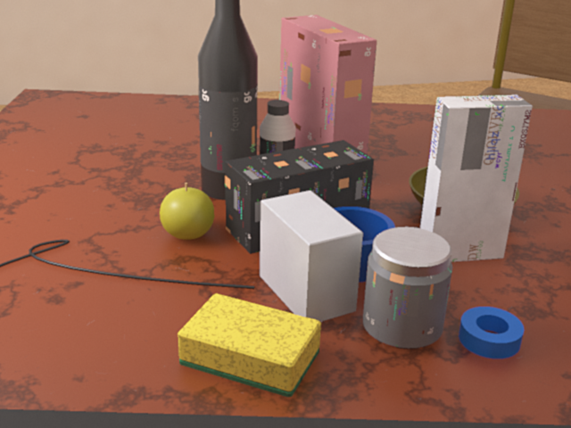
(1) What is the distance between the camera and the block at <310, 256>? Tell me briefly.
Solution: 27.7 inches.
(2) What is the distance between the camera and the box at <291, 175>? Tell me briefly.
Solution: 33.2 inches.
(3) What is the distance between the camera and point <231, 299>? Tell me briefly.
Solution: 28.2 inches.
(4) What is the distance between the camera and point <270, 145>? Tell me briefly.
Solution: 39.7 inches.
